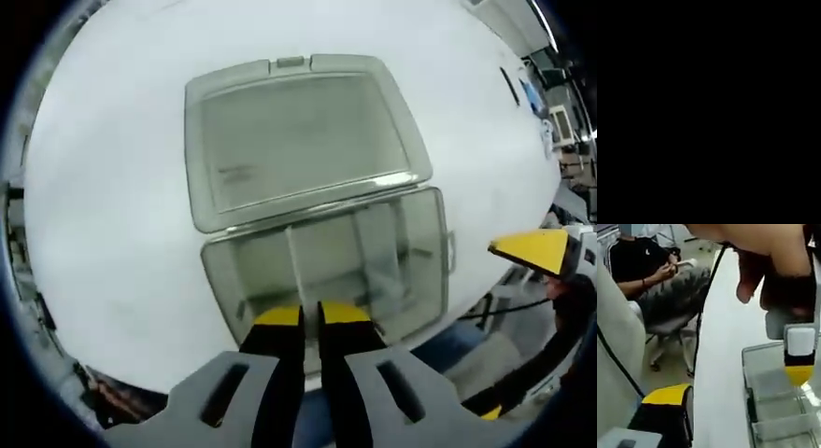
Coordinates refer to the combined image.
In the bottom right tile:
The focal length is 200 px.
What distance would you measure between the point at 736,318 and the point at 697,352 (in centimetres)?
10.5

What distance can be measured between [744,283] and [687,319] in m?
1.017

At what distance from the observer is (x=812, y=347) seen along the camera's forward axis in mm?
138

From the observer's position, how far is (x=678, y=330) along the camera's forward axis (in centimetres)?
116.4

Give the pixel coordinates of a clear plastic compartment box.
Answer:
(810,425)

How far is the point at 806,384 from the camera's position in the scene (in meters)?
0.234

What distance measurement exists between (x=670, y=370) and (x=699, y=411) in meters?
1.229

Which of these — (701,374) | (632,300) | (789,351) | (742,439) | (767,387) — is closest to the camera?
(789,351)

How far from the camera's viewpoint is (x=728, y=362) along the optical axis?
30.8cm

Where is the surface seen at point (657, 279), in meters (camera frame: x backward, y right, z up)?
(-1.112, -0.307, 0.302)

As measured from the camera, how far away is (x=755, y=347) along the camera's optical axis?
0.251 metres

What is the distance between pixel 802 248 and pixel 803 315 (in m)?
0.048

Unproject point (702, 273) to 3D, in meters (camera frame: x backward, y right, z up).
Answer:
(-1.036, -0.041, 0.325)

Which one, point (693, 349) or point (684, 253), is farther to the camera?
point (684, 253)

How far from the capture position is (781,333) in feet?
0.517

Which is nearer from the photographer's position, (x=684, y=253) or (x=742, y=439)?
(x=742, y=439)

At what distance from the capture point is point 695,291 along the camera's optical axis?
1079mm

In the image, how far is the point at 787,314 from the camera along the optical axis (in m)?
0.140
